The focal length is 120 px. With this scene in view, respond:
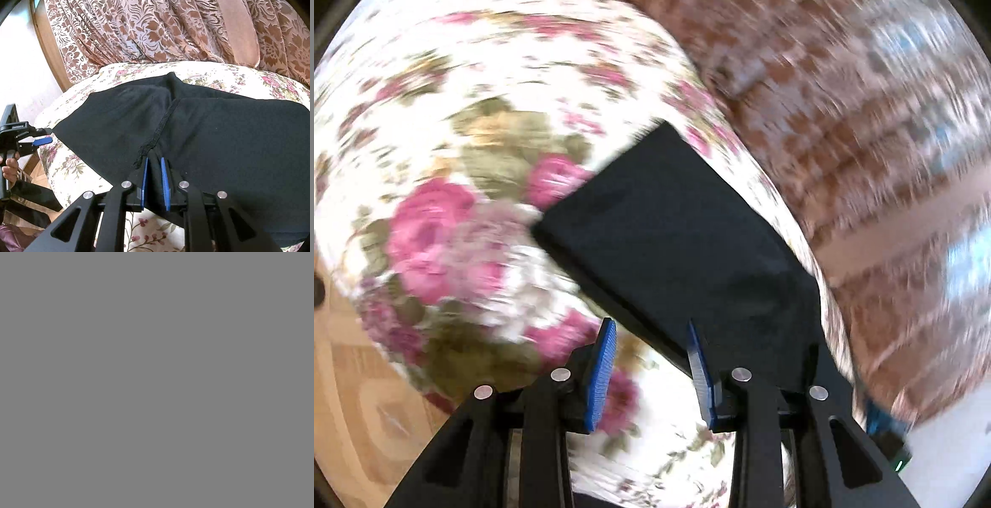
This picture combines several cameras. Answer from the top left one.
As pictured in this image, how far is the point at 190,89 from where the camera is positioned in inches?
8.00

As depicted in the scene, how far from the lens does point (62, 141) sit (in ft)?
0.768

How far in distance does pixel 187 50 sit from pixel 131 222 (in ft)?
1.864

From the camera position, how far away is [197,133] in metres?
0.140

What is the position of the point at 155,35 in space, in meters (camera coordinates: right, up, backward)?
(0.003, 0.382, -0.420)

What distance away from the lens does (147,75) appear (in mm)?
409

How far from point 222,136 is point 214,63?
1.192ft

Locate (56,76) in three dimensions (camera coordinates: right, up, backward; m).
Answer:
(-1.388, 0.730, -1.227)

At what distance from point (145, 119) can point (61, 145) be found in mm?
227

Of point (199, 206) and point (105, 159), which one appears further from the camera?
point (105, 159)

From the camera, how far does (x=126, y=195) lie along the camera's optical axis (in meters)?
0.069

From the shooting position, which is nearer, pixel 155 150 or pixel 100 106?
pixel 155 150

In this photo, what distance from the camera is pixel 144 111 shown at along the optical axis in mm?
206

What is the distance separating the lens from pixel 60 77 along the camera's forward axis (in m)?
1.241

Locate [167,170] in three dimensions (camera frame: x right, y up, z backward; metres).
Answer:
(0.010, -0.036, -0.096)

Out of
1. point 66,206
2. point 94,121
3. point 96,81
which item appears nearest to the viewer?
point 66,206

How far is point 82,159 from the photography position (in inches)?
7.05

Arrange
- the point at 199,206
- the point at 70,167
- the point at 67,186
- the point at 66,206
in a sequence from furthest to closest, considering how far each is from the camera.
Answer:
1. the point at 70,167
2. the point at 67,186
3. the point at 66,206
4. the point at 199,206

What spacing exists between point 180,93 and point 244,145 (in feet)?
0.431

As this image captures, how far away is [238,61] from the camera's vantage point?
0.337 metres

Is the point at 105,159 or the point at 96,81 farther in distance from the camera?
the point at 96,81

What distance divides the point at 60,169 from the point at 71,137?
0.247ft

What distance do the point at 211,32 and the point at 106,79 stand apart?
52.1 centimetres
